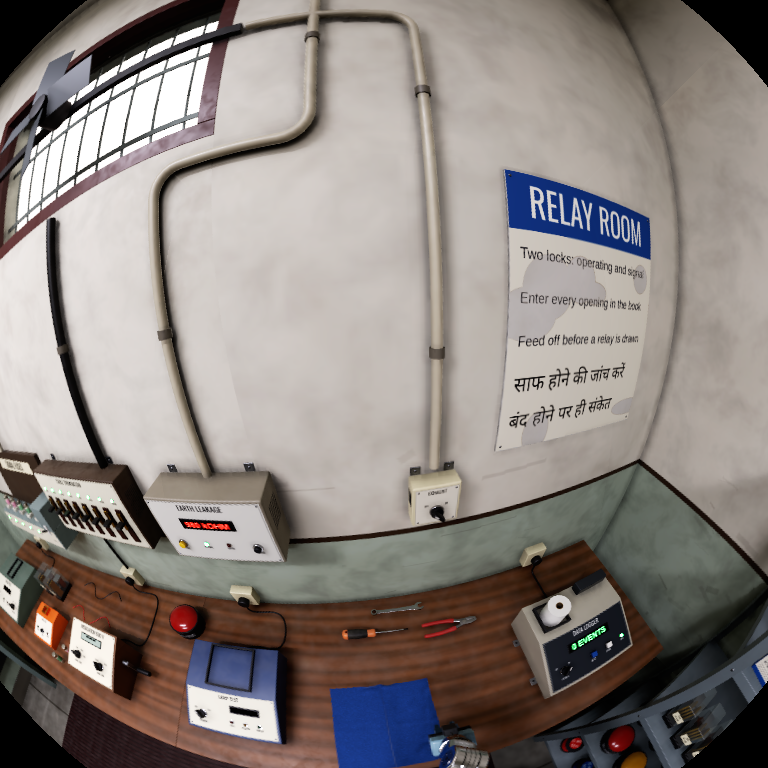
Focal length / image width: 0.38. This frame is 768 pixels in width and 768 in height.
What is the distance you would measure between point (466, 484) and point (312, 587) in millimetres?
586

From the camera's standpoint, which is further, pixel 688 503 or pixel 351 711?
pixel 688 503

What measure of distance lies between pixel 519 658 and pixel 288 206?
4.077 feet

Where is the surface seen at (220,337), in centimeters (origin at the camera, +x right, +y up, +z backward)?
(-29.3, 8.3, -46.4)

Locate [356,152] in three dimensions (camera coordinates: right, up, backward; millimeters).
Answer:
(-46, 390, -384)

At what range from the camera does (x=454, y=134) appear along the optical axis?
385 millimetres

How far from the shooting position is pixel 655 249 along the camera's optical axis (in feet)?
1.657

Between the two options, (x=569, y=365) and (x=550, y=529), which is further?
(x=550, y=529)

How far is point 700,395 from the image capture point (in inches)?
20.36

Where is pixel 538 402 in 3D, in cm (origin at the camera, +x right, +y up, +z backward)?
(34.8, -4.2, -59.7)

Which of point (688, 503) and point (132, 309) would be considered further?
point (688, 503)

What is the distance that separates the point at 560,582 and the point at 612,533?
0.386m

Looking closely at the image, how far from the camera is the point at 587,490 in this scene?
0.769 meters

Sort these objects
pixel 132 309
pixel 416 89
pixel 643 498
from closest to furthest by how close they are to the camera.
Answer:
pixel 416 89
pixel 132 309
pixel 643 498

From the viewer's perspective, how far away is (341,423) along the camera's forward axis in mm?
555

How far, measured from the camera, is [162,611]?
0.619 metres

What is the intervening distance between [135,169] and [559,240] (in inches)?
34.21

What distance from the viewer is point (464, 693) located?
453mm

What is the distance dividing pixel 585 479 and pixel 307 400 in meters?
0.858

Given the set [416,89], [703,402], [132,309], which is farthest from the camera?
[703,402]

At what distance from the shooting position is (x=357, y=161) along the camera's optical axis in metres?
0.391

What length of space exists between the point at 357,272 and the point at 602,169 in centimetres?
65.0

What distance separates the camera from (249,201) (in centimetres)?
39.0
